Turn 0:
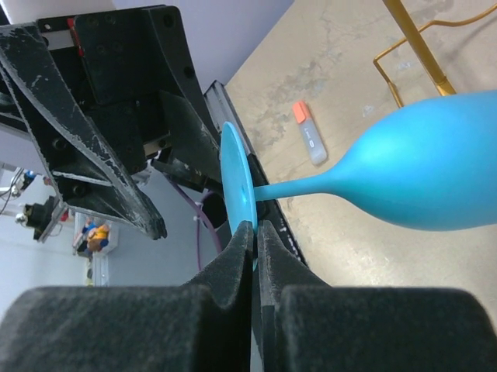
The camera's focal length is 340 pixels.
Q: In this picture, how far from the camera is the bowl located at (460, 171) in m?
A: 0.140
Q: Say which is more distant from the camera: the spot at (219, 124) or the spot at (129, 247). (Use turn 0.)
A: spot at (129, 247)
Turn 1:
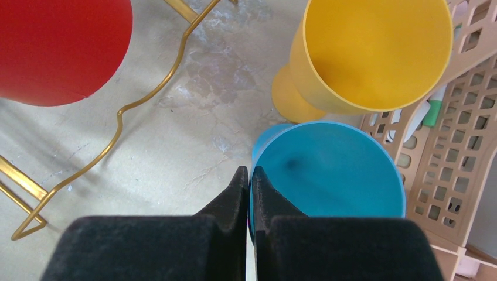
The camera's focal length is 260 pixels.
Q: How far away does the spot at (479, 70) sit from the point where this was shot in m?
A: 0.260
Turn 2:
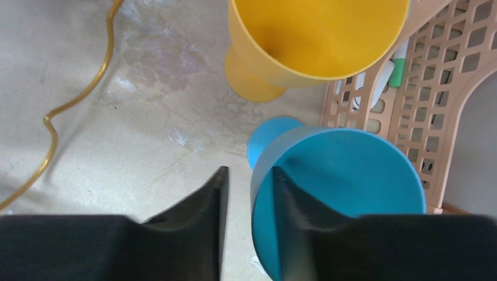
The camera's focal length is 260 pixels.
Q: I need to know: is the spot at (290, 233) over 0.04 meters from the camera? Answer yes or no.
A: yes
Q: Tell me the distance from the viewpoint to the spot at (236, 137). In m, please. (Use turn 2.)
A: 0.275
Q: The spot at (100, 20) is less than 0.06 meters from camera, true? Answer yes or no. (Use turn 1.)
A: no
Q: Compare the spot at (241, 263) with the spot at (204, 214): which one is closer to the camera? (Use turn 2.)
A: spot at (204, 214)
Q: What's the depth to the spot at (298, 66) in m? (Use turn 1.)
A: 0.155
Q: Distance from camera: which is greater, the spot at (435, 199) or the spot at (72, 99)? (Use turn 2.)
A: spot at (72, 99)
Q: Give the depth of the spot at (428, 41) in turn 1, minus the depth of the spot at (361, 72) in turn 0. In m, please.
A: -0.320
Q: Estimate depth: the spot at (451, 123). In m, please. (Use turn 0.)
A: 0.145
